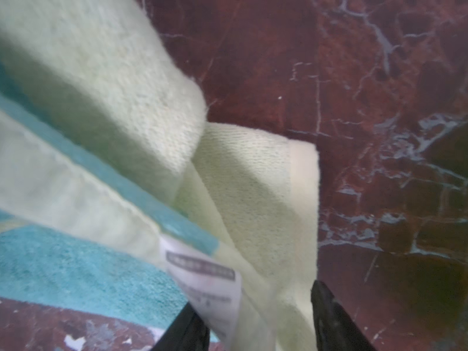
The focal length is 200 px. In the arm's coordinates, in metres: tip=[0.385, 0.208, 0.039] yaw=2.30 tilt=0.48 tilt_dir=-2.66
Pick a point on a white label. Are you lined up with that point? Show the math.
White label: at (205, 279)
Where the gripper would land: (251, 262)
Gap right in the image ≈ -0.021 m
Gap up in the image ≈ 0.016 m, after correcting for the viewing angle (in raw pixels, the point is below the landing spot)
Image right, in the arm's axes = (cos(yaw), sin(yaw)) = (cos(2.30), sin(2.30)) = (-0.666, 0.746)
Image up, in the arm's axes = (-sin(yaw), cos(yaw)) = (-0.746, -0.666)
Move = gap right × image right + gap up × image up = -0.021 × (-0.666, 0.746) + 0.016 × (-0.746, -0.666) = (0.002, -0.026) m
Target = tip + move = (0.385, 0.208) + (0.002, -0.026) = (0.387, 0.182) m
Length of the move = √(0.002² + (-0.026)²) = 0.026 m
Lined up (within 0.02 m)? 0.026 ≥ 0.02, so no
